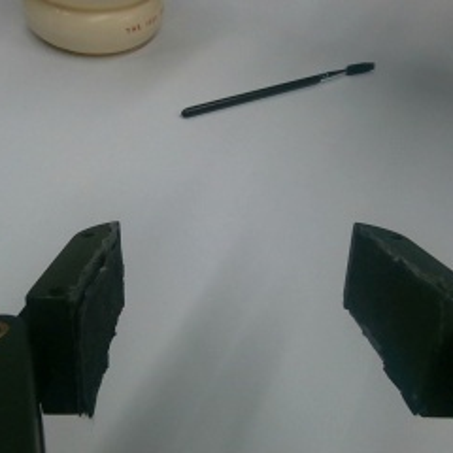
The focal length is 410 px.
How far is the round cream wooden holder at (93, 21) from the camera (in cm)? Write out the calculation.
Physical size ≈ 9.1 cm
Opposite edges: (29, 28), (159, 28)
Apparent size = 159 - 29 = 130 px
Distance = focal length · physical size / apparent size = 410 · 9.1 / 130 = 28.7 cm
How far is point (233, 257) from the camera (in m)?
0.207
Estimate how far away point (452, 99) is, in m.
0.312
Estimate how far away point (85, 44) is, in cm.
28.0
